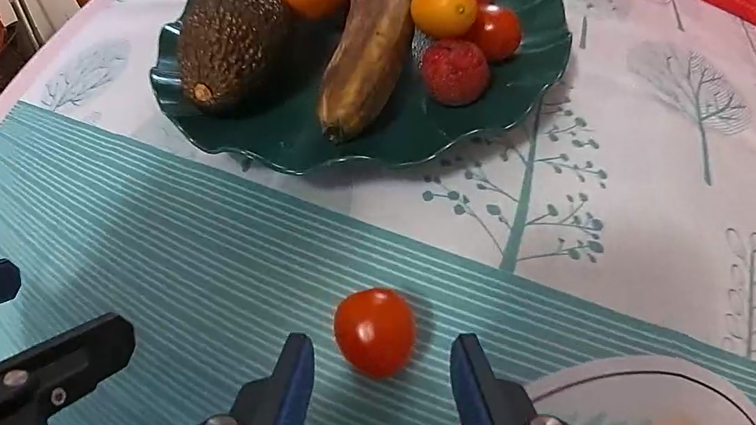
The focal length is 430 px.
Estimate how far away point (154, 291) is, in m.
0.172
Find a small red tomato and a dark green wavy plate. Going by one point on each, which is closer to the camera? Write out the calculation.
Small red tomato: pixel (373, 330), depth ≈ 13.6 cm
Dark green wavy plate: pixel (527, 87), depth ≈ 18.6 cm
Comparison: 13.6 < 18.6
Answer: small red tomato
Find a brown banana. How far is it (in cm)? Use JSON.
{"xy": [368, 47], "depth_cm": 17.7}
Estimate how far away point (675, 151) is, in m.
0.188
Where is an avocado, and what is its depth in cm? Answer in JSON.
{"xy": [231, 47], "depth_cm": 17.2}
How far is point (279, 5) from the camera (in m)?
0.183
